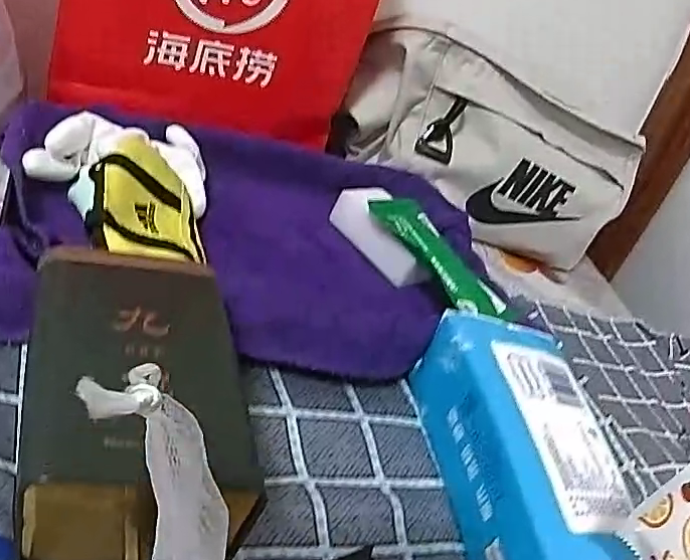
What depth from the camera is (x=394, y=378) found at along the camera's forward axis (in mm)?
366

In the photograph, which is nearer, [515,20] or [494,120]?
[494,120]

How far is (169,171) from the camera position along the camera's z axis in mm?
359

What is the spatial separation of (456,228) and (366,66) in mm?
169

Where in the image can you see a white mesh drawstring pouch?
(180,472)

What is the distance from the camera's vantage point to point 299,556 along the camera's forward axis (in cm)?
24.0

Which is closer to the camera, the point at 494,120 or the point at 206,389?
the point at 206,389

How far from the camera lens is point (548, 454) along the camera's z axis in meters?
0.28

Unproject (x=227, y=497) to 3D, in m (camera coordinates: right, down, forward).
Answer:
(-0.036, 0.068, 0.183)

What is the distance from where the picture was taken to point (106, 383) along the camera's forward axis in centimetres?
19.0

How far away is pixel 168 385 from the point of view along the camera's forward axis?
0.20 metres

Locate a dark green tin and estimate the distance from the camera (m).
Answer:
(83, 332), 0.206 m

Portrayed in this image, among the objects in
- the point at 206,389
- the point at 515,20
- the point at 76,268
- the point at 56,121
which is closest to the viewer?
the point at 206,389

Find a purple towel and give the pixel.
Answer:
(286, 270)

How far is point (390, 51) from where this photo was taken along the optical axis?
523 mm

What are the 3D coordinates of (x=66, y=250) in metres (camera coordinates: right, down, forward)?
(-0.114, -0.015, 0.240)

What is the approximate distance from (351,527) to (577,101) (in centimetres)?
52.1

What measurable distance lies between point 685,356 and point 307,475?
57.8 cm

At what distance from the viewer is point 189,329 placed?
0.755 feet

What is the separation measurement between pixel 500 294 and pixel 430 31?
228mm
